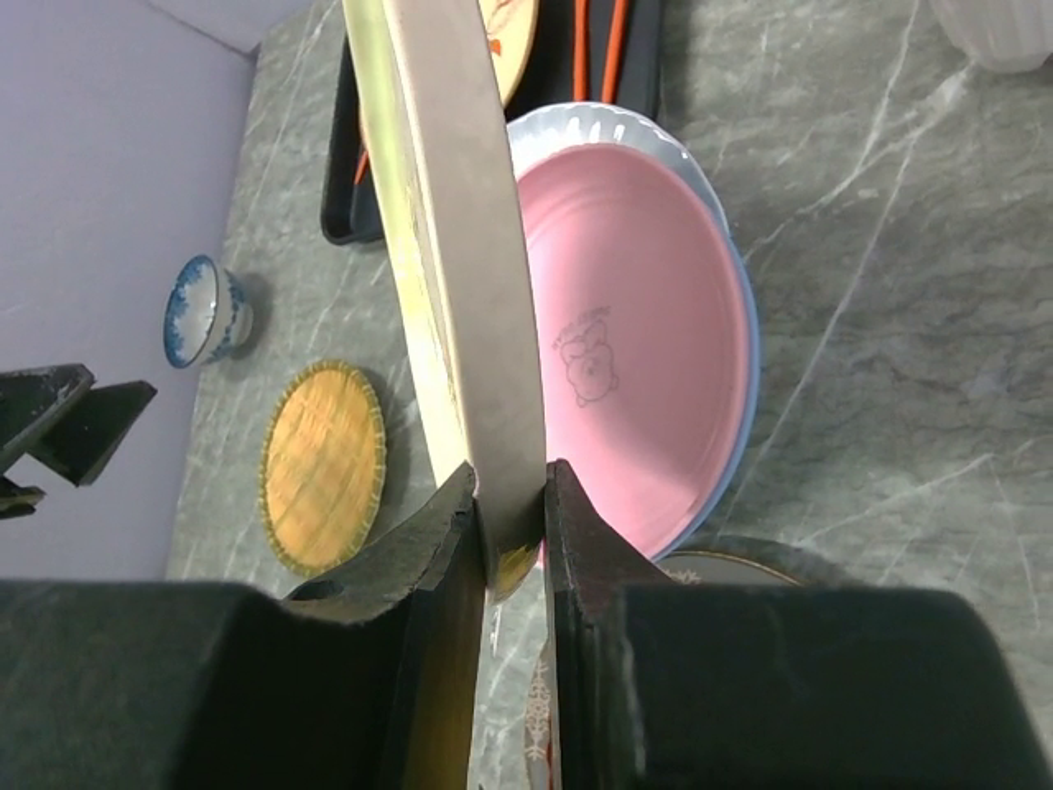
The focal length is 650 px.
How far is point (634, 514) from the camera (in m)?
0.287
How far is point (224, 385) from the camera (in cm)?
70.6
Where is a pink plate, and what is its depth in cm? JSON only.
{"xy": [634, 278], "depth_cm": 29.7}
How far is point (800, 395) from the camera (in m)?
0.318
